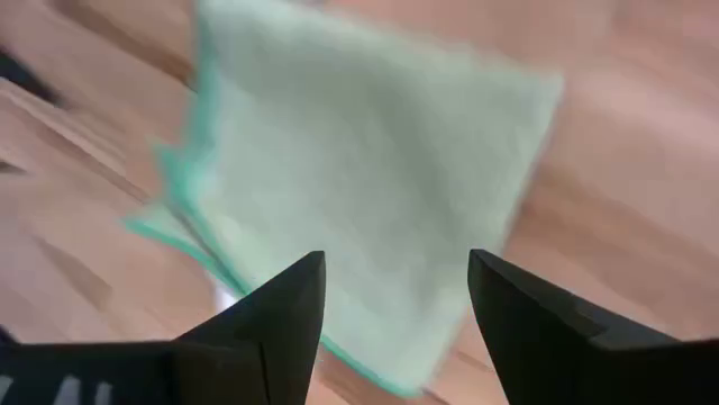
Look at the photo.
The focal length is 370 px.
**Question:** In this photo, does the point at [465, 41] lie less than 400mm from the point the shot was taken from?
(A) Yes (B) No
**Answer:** (A)

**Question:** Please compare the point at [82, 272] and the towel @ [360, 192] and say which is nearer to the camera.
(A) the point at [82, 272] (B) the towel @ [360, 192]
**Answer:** (B)

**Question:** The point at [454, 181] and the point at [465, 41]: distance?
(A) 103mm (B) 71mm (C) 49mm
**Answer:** (B)

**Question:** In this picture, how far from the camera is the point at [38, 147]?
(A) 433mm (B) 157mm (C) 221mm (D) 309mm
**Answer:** (D)

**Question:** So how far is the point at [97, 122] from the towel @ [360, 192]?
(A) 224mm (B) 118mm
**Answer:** (A)

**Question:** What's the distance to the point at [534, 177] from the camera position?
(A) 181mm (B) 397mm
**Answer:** (A)

